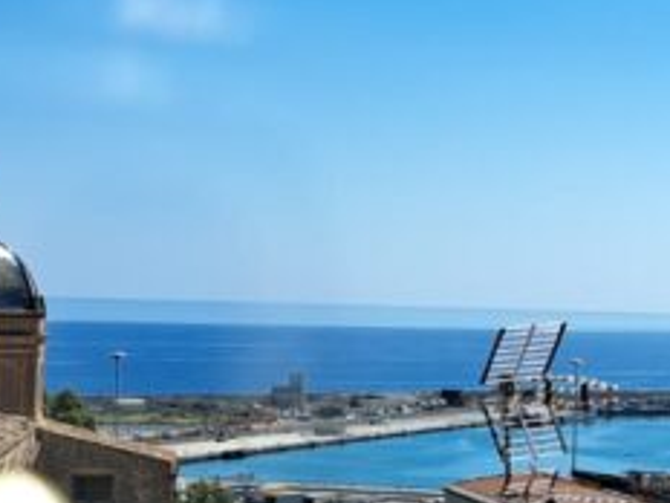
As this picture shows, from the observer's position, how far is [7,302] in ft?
102

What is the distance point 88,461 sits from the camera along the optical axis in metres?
28.3

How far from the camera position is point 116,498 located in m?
28.3

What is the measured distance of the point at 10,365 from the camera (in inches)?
1208

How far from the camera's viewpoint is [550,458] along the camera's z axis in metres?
9.94

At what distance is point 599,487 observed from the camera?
1848 inches

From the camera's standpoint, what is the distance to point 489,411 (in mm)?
9290

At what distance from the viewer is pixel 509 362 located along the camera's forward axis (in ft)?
31.9
